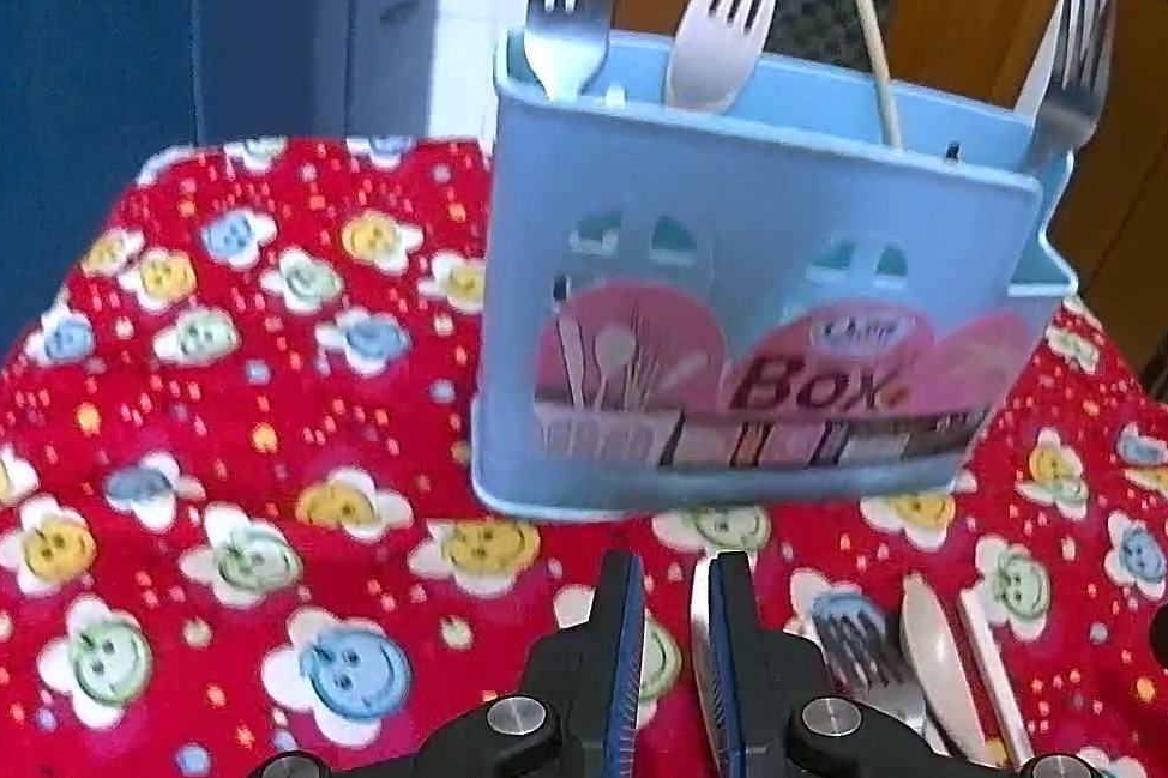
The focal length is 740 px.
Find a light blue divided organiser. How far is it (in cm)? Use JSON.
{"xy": [759, 302], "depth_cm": 18.9}
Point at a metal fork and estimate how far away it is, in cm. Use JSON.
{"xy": [566, 20], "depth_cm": 18.6}
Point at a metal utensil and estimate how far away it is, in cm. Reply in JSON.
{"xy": [720, 37], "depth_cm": 20.2}
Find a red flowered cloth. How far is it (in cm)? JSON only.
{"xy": [214, 541], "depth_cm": 19.5}
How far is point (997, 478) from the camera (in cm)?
30.0
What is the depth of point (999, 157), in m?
0.25
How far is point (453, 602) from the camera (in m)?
0.19
